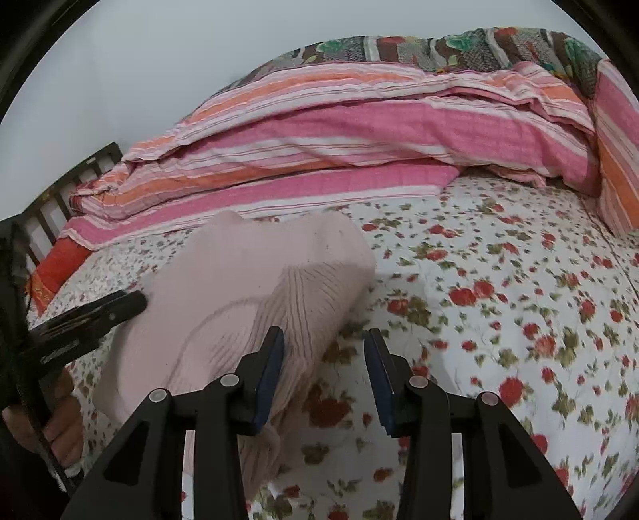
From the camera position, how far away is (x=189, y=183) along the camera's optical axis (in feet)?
1.47

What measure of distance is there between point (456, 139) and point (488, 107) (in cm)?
8.4

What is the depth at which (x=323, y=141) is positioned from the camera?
348mm

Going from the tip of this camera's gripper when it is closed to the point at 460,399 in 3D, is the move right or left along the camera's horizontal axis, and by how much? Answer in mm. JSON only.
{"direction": "right", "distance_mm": 48}

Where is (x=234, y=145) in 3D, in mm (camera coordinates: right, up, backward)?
(-163, 229, -383)

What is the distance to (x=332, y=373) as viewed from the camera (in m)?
0.15

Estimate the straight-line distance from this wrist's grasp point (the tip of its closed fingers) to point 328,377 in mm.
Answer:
39

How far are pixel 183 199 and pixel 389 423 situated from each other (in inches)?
23.92

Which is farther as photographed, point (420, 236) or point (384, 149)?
point (384, 149)

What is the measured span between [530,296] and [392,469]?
0.551 feet

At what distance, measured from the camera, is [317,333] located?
0.431 feet

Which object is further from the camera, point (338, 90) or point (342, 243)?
point (338, 90)

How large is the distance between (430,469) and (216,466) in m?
0.05

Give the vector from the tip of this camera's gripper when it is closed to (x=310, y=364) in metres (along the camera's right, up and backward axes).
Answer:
(-0.008, -0.010, 0.011)

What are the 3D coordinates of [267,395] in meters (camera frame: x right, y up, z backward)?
(-0.021, -0.044, -0.080)

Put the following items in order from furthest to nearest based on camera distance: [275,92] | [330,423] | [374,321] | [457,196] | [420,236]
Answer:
[275,92], [457,196], [420,236], [374,321], [330,423]

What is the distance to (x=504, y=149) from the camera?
0.857ft

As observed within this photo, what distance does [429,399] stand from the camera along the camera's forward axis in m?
0.07

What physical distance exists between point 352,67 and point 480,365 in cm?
47.2

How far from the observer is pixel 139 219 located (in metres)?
0.53

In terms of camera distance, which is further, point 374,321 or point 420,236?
point 420,236

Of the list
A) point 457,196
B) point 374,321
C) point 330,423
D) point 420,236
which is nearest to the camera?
point 330,423

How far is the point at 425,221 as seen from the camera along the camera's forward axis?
269 mm

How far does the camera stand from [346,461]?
0.342 ft

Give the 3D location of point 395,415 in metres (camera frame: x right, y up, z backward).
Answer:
(0.023, -0.046, -0.068)

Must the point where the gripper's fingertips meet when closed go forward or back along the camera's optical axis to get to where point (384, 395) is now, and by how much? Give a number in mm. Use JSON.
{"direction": "back", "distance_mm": 52}

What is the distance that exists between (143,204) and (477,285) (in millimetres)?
742
